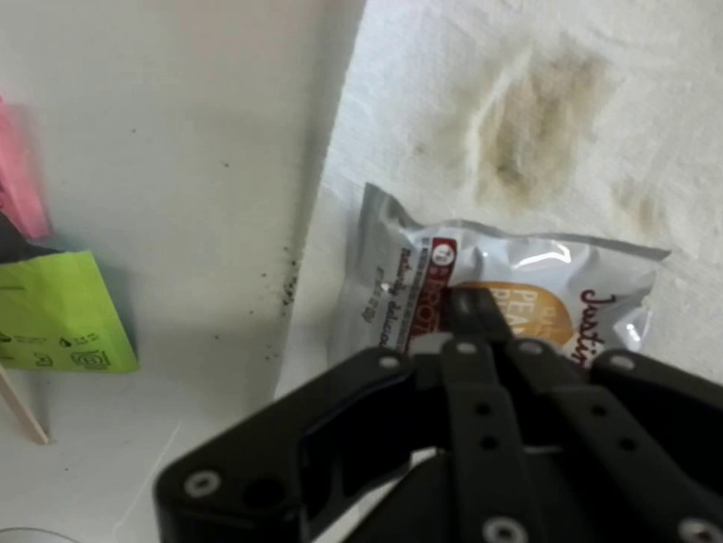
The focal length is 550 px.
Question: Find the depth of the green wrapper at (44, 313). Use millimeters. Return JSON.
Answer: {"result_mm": 175}

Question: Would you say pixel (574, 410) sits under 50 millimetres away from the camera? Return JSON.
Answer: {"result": false}

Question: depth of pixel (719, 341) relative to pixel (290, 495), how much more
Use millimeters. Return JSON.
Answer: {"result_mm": 97}

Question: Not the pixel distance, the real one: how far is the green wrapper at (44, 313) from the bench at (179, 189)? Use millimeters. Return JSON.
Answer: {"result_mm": 57}

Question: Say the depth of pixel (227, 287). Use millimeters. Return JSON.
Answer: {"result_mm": 191}

